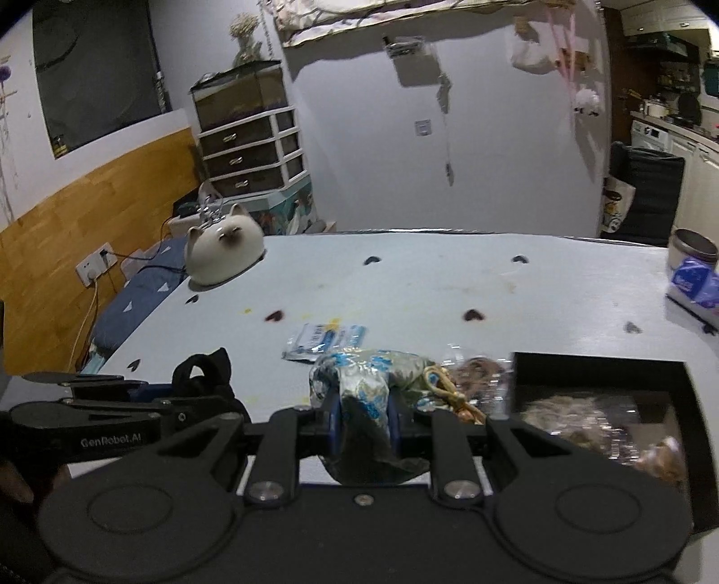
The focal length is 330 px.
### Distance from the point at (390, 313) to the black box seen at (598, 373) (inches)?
11.3

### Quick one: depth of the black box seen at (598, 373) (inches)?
10.3

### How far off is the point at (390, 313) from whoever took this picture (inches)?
18.5

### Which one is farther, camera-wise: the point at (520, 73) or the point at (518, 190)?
point at (518, 190)

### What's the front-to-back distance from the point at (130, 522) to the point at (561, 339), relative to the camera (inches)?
13.1

